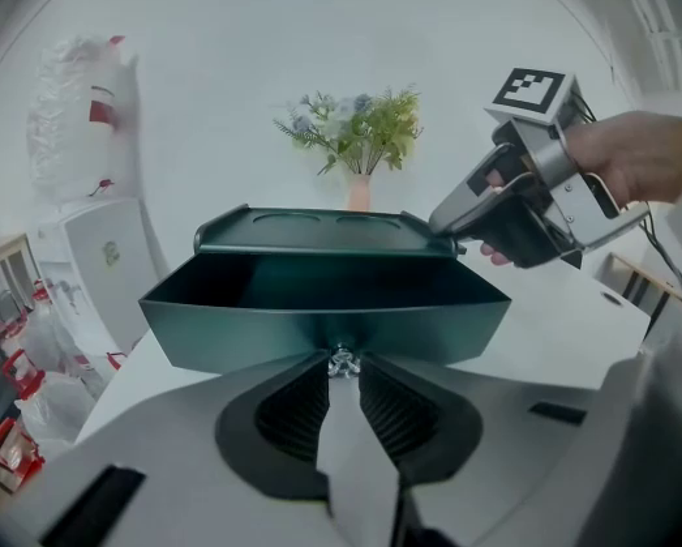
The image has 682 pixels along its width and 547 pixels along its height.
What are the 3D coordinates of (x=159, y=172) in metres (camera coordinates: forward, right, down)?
(0.412, -0.542, -0.289)

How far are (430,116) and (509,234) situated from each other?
0.515m

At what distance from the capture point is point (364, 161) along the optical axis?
408 millimetres

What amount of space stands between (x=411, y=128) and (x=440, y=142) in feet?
0.779

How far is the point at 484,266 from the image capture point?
0.333 m

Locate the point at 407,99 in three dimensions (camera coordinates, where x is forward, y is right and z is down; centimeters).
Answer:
(28.1, 12.9, -32.4)

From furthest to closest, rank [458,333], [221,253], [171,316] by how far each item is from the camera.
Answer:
[221,253] > [458,333] > [171,316]

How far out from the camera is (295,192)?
0.508 metres

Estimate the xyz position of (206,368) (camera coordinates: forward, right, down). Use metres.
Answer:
(0.125, -0.100, 0.074)

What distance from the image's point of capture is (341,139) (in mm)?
330

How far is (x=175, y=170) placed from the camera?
0.420 metres

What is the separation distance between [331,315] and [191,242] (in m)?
0.643

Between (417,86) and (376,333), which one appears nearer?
(376,333)

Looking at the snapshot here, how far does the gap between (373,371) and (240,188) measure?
1.841ft

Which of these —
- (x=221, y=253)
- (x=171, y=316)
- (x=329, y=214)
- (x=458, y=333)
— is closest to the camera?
(x=171, y=316)

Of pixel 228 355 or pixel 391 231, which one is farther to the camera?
pixel 391 231

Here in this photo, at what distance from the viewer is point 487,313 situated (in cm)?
12.6

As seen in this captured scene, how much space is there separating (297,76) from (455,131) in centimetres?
47.9

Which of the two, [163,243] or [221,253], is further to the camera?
[163,243]

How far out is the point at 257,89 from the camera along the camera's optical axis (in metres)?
0.357

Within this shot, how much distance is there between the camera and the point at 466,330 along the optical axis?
0.130 metres

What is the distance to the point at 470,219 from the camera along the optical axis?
0.156 meters

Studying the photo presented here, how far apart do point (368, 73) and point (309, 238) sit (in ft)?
1.753
